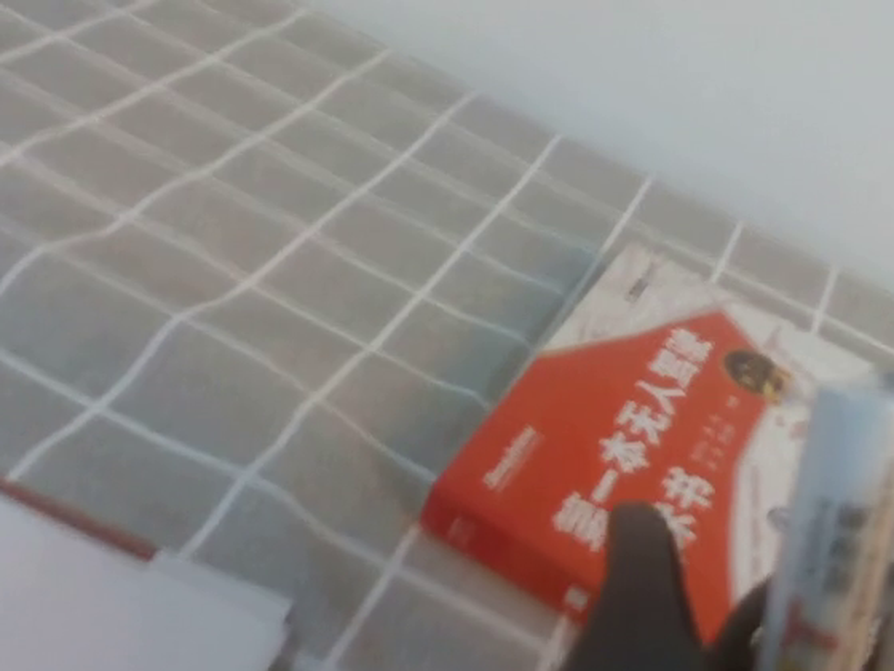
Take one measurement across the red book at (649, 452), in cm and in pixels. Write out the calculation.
Real size ≈ 9.1 cm
Opposite edges: (513, 384), (775, 515)
Size in pixels = √((775 - 513)² + (515 - 384)²) = 293 px
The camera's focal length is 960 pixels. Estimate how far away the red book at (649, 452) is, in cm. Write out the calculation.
Distance from the camera = focal length · real size / size in pixels = 960 · 9.1 / 293 = 29.8 cm
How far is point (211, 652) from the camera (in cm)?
22.8
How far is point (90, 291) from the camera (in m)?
0.305
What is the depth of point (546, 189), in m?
0.439
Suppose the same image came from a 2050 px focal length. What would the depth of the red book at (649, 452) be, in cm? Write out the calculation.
Distance from the camera = focal length · real size / size in pixels = 2050 · 9.1 / 293 = 63.7 cm
